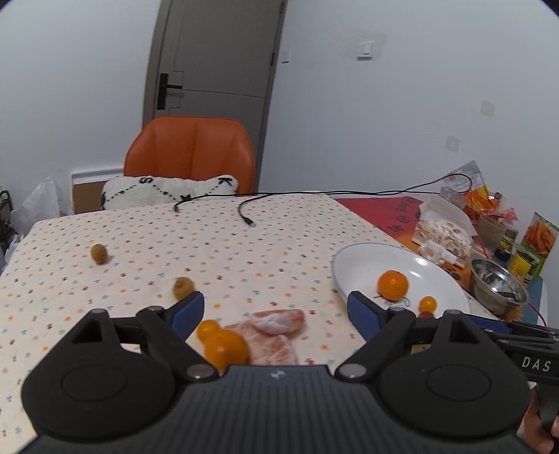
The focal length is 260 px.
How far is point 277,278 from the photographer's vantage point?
1.148 feet

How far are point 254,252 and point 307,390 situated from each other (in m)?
0.347

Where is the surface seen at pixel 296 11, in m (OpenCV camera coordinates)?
(0.135, -1.556, 1.320)

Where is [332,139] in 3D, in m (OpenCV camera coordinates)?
(0.293, -0.502, 1.306)

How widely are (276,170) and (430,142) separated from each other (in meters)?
1.139

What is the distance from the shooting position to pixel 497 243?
0.485 metres

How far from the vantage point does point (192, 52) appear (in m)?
1.307

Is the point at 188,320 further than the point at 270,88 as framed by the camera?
No

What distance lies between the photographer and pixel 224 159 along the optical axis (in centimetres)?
90.9

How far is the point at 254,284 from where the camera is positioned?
1.077 feet

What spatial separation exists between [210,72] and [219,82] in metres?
0.101

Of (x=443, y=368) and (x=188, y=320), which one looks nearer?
(x=443, y=368)

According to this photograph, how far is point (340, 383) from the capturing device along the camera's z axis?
0.055 meters

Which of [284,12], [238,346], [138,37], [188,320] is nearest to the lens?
[188,320]

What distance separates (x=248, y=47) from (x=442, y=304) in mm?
1868

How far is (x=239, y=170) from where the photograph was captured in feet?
2.895

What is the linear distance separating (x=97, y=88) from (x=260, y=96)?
44.94 inches

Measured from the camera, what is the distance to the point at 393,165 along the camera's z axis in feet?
3.332

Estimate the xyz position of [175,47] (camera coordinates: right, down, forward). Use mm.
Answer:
(-640, -1170, 1234)

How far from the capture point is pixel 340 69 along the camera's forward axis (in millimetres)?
1154

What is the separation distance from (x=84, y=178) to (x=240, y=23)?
1462mm

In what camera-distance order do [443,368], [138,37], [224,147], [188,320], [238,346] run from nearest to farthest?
[443,368], [188,320], [238,346], [224,147], [138,37]
